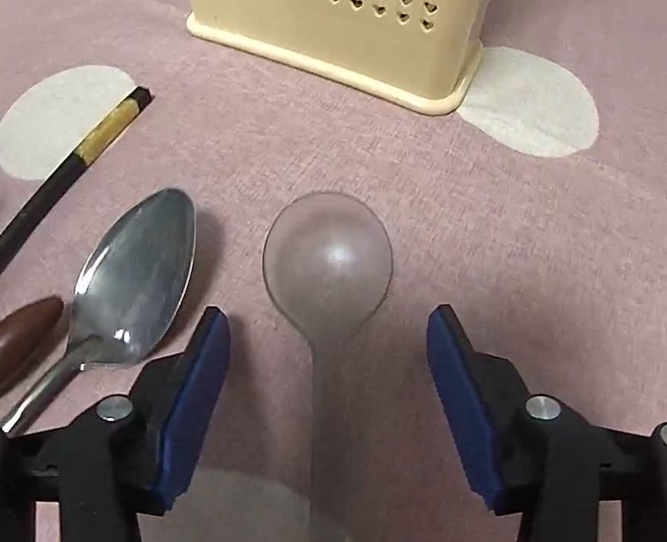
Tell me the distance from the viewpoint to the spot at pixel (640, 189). It's roughly 159 millimeters from the lens.
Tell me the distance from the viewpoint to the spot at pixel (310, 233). It's roughly 146 millimeters from the lens.
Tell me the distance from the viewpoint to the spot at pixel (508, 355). It's roughly 129 millimeters from the lens.
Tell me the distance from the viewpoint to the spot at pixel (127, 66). It's roughly 185 millimeters from the lens.
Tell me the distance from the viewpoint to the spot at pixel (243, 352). It's roughly 128 millimeters from the lens.
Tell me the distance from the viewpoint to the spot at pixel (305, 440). It's roughly 118 millimeters from the lens.
